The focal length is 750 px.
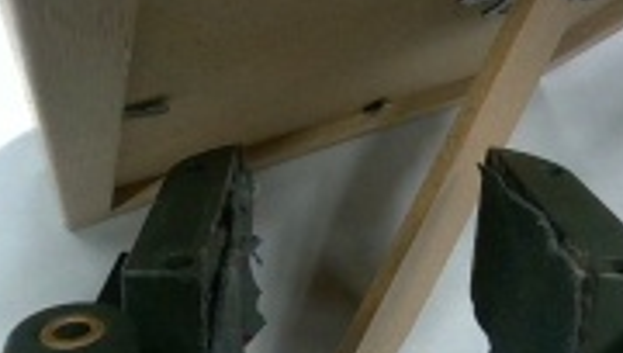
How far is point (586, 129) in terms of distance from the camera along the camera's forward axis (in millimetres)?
186

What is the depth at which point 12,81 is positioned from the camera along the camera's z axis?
0.175 m

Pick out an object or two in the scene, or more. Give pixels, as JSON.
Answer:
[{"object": "thin prop strip", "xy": [437, 226]}]

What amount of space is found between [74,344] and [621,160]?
15.1cm

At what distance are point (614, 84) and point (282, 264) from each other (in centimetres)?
10.2

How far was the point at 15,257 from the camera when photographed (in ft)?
0.497

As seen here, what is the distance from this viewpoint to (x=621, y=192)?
0.177 metres

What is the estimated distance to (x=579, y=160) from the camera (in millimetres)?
180

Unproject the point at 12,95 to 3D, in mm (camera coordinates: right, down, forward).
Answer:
(-70, -19, 173)

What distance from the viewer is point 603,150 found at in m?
0.183

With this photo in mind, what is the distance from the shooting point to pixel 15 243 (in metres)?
0.153

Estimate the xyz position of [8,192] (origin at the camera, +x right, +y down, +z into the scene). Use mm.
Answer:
(-65, 3, 159)

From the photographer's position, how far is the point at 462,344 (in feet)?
0.496

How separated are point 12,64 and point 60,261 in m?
0.055
